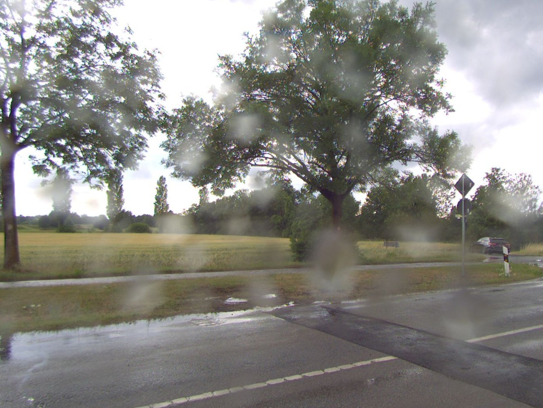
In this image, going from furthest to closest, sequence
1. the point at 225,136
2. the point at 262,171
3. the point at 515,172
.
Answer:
the point at 515,172, the point at 262,171, the point at 225,136

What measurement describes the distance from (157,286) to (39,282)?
3071 mm

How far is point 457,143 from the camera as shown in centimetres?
2094

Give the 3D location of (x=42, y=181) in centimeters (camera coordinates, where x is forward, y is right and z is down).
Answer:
(1529, -879, -82)

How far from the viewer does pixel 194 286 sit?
400 inches

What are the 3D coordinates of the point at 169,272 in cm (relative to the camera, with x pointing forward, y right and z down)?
(1337, -347, 224)

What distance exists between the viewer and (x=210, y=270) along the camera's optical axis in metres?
14.2

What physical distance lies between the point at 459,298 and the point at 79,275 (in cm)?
1125

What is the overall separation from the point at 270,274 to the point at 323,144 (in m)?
6.88

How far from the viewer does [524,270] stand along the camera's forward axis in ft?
45.1

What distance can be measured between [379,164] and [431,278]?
40.3 feet

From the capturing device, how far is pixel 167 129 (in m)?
15.0

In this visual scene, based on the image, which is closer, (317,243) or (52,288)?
(52,288)

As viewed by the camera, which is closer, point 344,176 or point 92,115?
point 92,115

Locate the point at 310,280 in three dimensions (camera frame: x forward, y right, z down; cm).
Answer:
(1144, 113, 214)

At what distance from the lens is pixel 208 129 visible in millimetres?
17961

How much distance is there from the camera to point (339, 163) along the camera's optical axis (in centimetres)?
1952

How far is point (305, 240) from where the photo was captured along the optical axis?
19124 millimetres

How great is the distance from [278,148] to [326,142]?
229 inches

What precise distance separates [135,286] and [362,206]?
221 ft

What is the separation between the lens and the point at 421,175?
66.4m

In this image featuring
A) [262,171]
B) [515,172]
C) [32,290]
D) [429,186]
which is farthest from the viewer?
[429,186]

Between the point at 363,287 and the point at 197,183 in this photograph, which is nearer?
the point at 363,287
